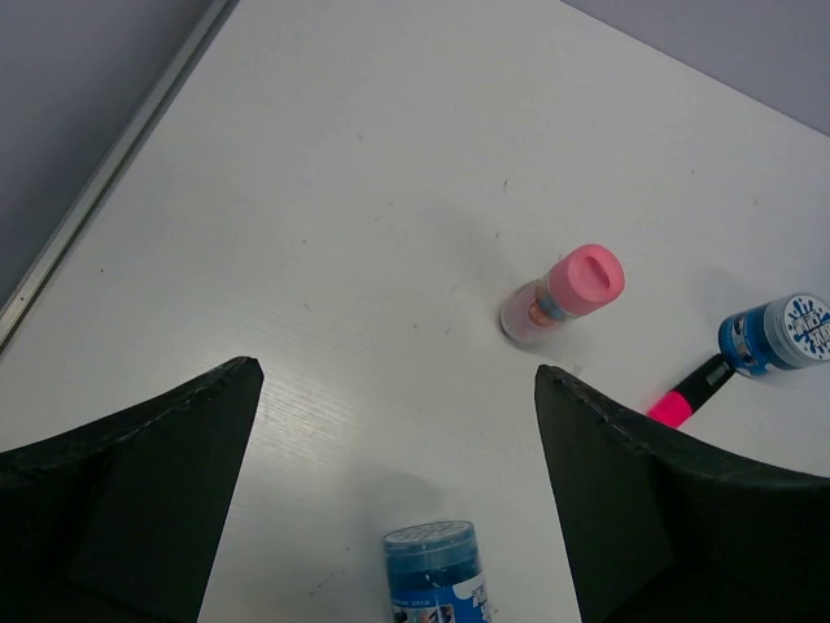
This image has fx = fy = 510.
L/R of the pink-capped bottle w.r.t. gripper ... right
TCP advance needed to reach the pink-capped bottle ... 14.3 centimetres
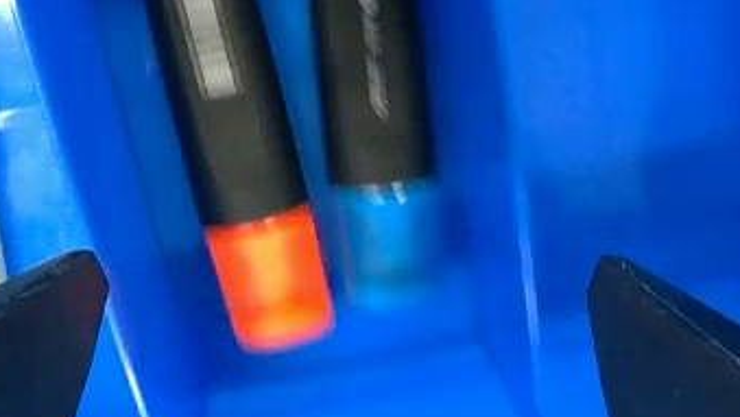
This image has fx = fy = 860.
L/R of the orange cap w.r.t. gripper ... left
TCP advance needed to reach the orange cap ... 2.9 centimetres
